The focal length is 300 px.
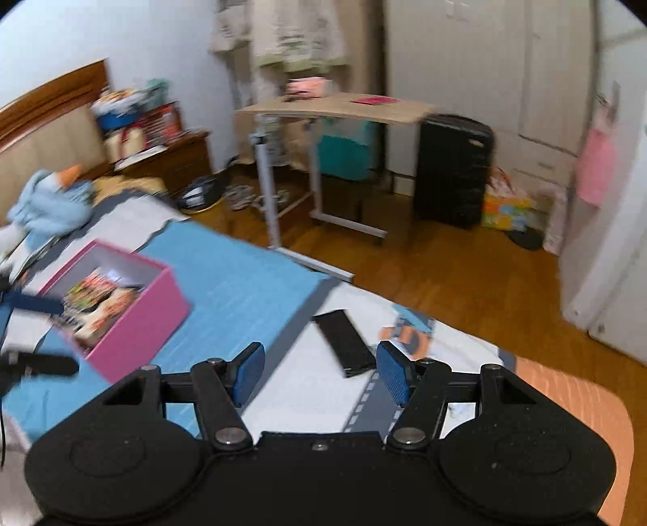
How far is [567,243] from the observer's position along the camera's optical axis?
1.072 m

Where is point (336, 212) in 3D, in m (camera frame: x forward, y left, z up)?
(1.497, -0.086, 0.352)

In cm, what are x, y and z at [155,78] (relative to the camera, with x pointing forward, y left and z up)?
(108.4, 81.8, 101.4)

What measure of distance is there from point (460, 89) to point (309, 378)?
144.5 centimetres

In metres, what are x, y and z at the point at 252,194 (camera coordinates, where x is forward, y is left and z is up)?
(1.666, 0.386, 0.508)

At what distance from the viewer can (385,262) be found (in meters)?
1.237

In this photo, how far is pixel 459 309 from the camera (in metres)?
1.026

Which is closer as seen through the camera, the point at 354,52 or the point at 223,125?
the point at 354,52

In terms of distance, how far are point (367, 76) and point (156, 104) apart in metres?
1.139

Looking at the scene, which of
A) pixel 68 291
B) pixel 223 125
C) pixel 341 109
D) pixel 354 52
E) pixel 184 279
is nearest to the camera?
pixel 68 291

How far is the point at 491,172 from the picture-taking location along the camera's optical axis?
127.9 centimetres

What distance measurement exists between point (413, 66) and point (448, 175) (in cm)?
57.3

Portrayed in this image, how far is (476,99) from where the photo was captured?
1.106m

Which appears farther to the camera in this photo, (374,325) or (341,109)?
(341,109)

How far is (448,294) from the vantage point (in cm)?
108.4

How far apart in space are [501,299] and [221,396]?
1.224 metres

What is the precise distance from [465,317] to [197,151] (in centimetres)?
135.3

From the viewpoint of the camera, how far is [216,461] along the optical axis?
0.049 m

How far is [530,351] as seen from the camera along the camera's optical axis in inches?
33.65

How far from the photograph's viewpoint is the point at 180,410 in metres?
0.366

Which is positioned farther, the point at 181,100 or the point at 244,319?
the point at 181,100

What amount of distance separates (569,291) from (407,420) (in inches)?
52.32

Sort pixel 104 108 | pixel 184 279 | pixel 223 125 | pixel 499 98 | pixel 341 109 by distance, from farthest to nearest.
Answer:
pixel 223 125
pixel 499 98
pixel 104 108
pixel 341 109
pixel 184 279
